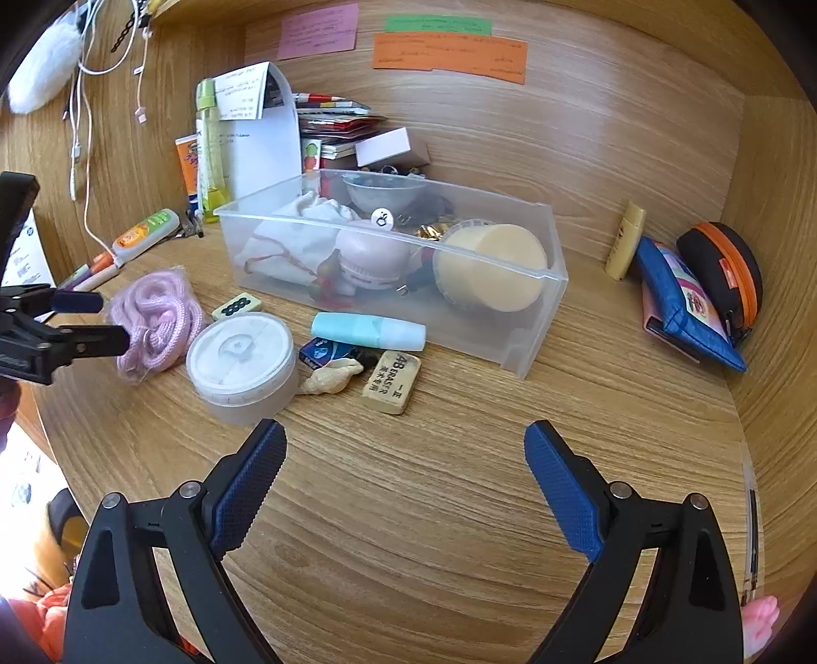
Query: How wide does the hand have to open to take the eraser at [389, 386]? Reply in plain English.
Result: Maybe 2.4 centimetres.
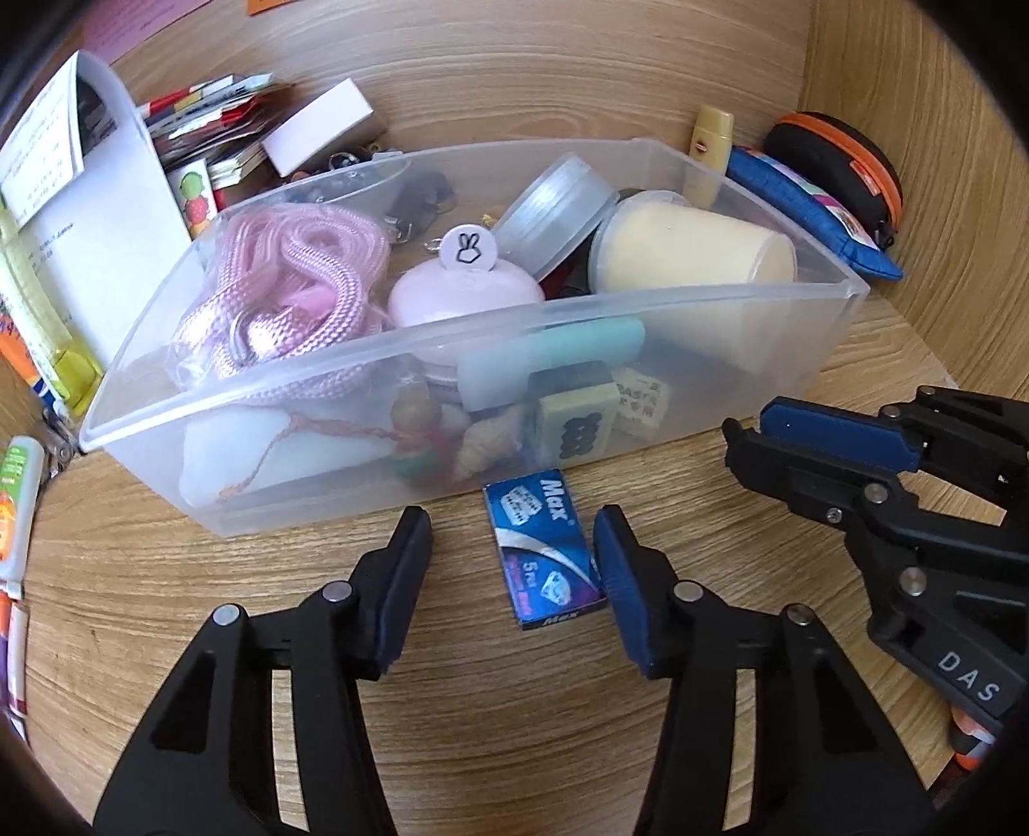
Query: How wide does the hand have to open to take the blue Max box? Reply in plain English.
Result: Maybe 2.6 centimetres.
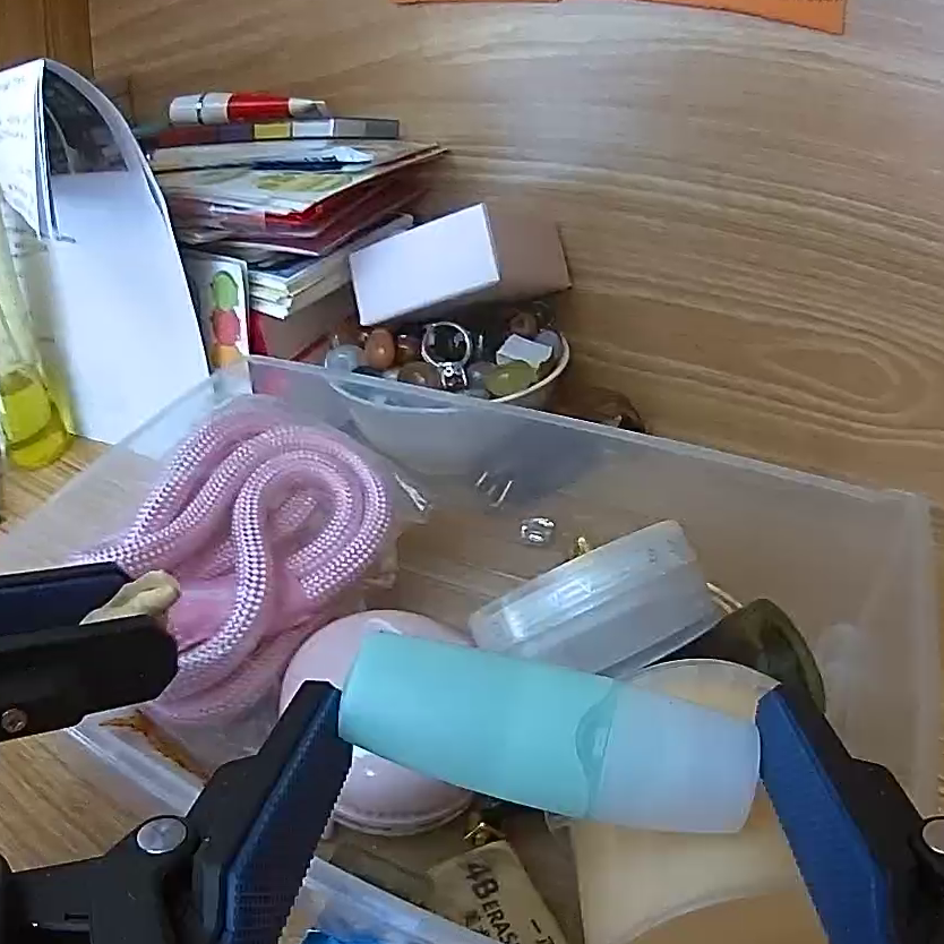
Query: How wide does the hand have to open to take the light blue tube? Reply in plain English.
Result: Maybe 2.3 centimetres.
